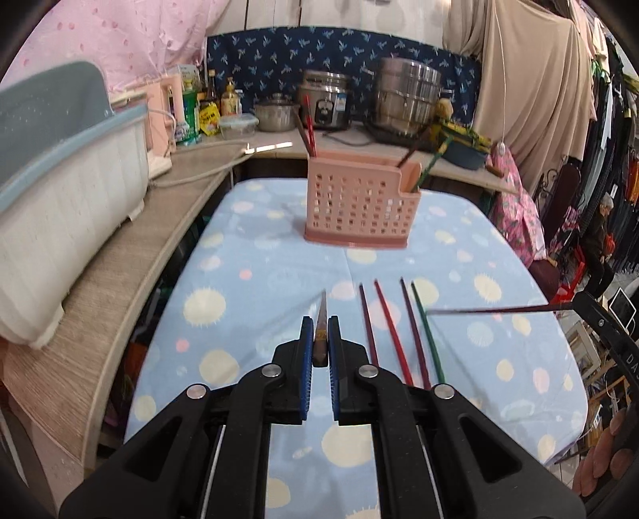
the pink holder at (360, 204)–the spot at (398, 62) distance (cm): 74.3
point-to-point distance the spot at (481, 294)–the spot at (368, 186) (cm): 26.1
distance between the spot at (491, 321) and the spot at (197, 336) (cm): 42.0
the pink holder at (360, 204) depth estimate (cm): 36.7
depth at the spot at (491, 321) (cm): 30.6
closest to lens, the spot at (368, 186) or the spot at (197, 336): spot at (197, 336)
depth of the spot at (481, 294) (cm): 34.8
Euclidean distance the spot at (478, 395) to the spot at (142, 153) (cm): 59.1
